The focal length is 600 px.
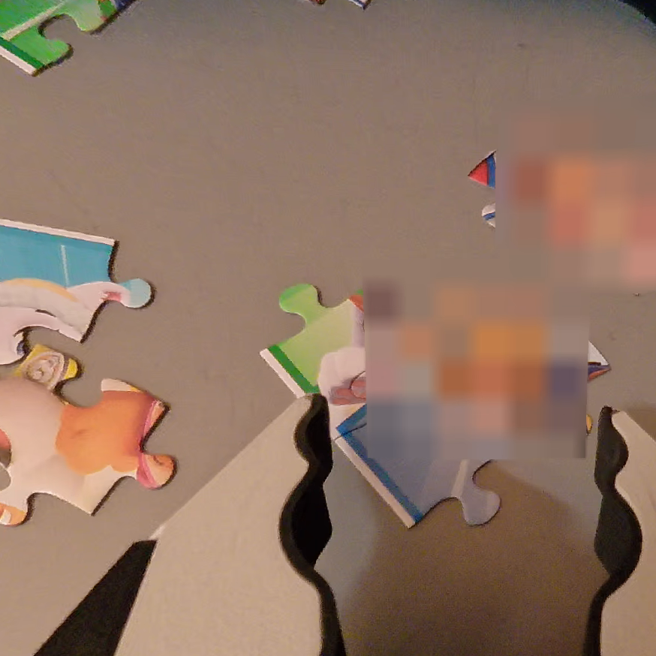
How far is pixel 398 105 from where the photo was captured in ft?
0.73

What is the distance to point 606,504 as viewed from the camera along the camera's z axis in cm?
9.4

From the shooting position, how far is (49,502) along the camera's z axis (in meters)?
0.16

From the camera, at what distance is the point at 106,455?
0.17m

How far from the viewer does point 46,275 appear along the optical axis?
0.19 metres

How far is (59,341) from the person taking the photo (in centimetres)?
18.4

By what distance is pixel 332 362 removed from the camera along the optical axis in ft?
0.58

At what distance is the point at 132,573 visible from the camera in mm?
89
